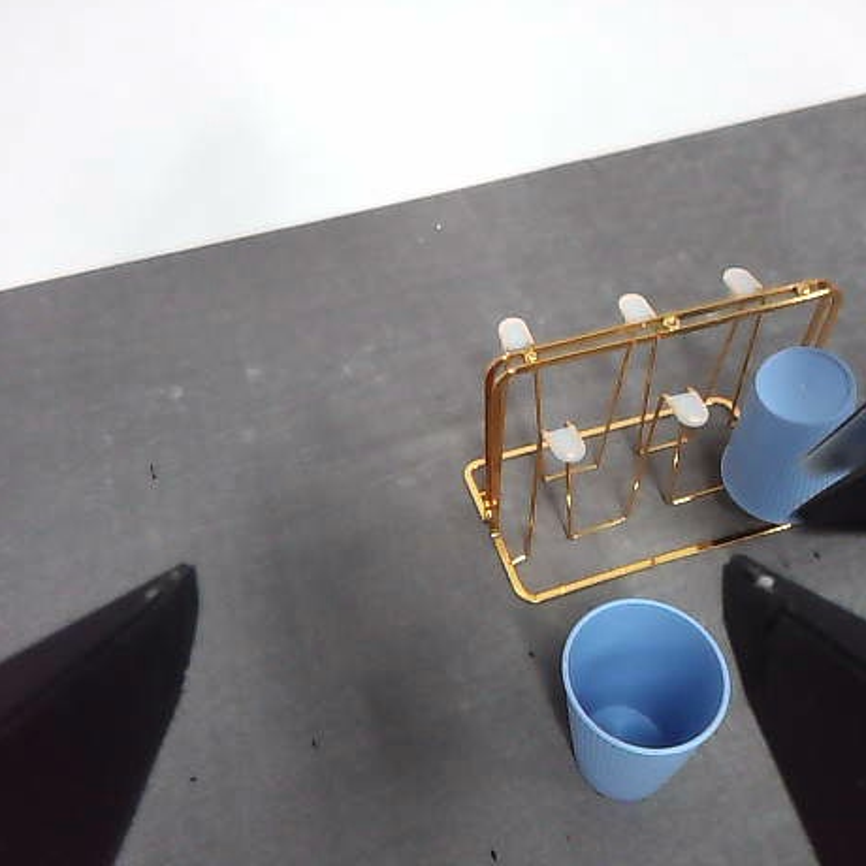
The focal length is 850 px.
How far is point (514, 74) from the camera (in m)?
0.834
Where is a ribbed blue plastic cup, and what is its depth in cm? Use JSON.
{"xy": [644, 669], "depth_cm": 49.7}
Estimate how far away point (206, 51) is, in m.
0.720
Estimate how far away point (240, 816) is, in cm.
49.6
